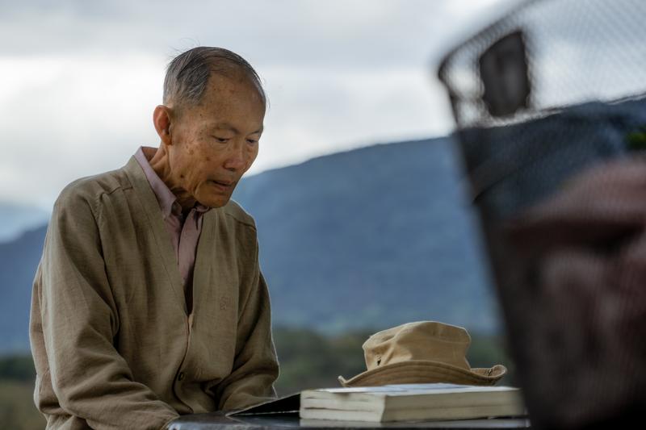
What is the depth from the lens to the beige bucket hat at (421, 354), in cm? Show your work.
Edge pixels: (338, 377), (505, 374)
Actual size across the line of sight ≈ 26.7 cm
Size in the image = √((505 − 338)² + (377 − 374)²) = 167 px
Focal length ≈ 2510 px
Distance = focal length × actual size / size in the image = 2510 × 26.7 / 167 = 401.3 cm
